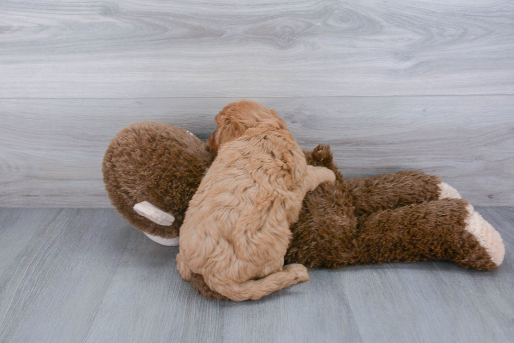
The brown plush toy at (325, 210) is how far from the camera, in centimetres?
75.4 cm or so.
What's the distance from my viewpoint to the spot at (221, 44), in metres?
The camera is 0.790 m from the spot at (221, 44).
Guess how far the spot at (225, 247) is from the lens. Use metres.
It's 0.652 m away.
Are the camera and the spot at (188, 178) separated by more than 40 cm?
Yes.
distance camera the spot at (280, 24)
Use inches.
I'd say 30.6 in.
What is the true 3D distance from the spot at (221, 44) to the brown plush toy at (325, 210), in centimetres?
Around 32.4 cm.
